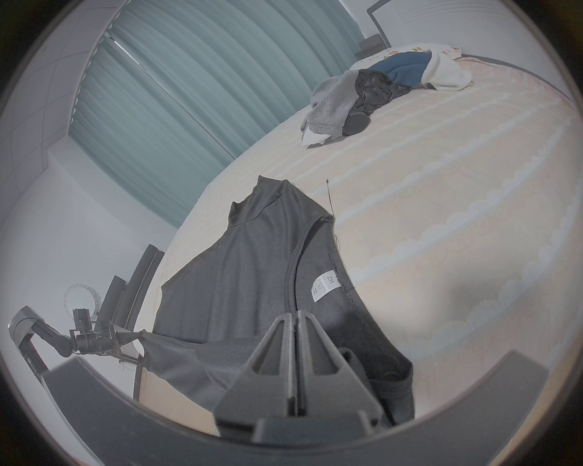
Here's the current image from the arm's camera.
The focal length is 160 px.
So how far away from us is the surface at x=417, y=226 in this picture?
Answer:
12.4 centimeters
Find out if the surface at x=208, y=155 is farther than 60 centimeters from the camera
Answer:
yes
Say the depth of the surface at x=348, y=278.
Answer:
14.1 centimeters
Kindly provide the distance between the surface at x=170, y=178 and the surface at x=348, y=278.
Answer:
227.2 centimeters
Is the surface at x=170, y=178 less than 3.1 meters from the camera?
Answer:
yes
